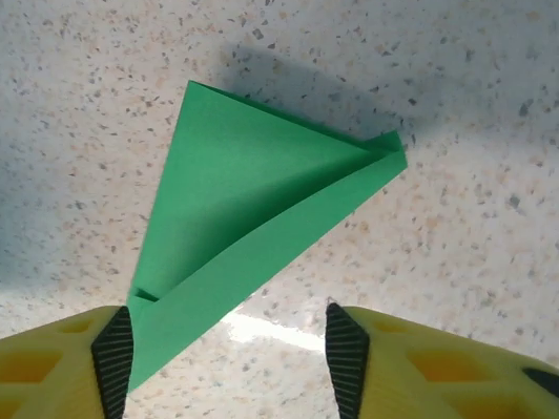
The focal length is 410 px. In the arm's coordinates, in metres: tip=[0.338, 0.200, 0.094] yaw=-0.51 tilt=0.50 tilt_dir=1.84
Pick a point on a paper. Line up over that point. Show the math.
Paper: at (259, 181)
Where the gripper would land: (293, 246)
Offset right in the image ≈ -0.013 m
Offset up in the image ≈ 0.025 m
Image right, in the arm's axes = (cos(yaw), sin(yaw)) = (cos(-0.51), sin(-0.51)) = (0.873, -0.488)
Image up, in the arm's axes = (-sin(yaw), cos(yaw)) = (0.488, 0.873)
Move = offset right · image right + offset up · image up = -0.013 · (0.873, -0.488) + 0.025 · (0.488, 0.873) = (0.001, 0.028) m
Target = tip + move = (0.338, 0.200) + (0.001, 0.028) = (0.339, 0.228) m
Length of the move = √(0.001² + 0.028²) = 0.028 m
Lined up before moving (within 0.02 m)? 0.028 ≥ 0.02, so no
